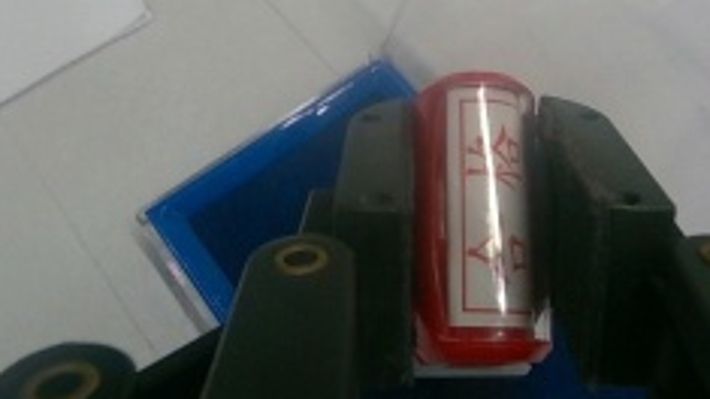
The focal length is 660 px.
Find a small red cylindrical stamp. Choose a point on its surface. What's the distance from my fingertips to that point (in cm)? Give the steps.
Where the fingertips would meet: at (467, 155), depth ≈ 11.2 cm
Small red cylindrical stamp: at (481, 312), depth ≈ 8.5 cm
Ahead = object depth − fingertip depth = 8.5 − 11.2 = -2.7 cm
Right of the fingertips ≈ 0.0 cm
Down from the fingertips ≈ 1.9 cm
Distance = √(ahead² + right² + down²) = √((-2.7)² + 0.0² + 1.9²) = 3.3 cm
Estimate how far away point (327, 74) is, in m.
0.219
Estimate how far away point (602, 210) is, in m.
0.074
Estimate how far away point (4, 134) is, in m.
0.201
